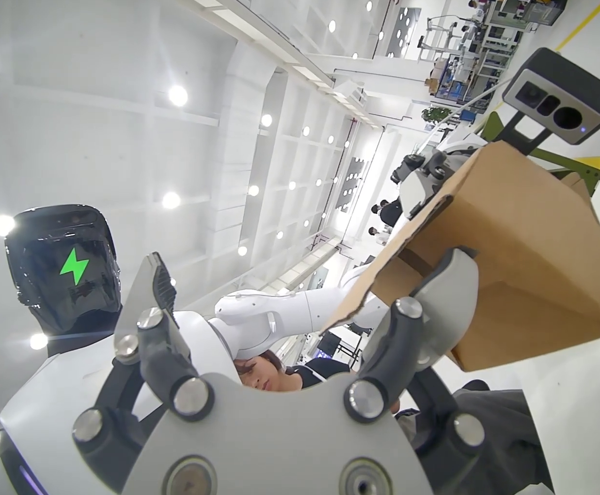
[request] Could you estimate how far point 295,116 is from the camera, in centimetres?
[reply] 522.3cm
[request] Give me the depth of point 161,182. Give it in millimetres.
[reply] 3763mm
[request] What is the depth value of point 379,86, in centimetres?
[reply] 436.9cm
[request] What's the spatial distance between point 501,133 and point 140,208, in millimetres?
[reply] 4485mm
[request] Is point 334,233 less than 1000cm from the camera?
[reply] yep
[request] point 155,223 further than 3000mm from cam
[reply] yep
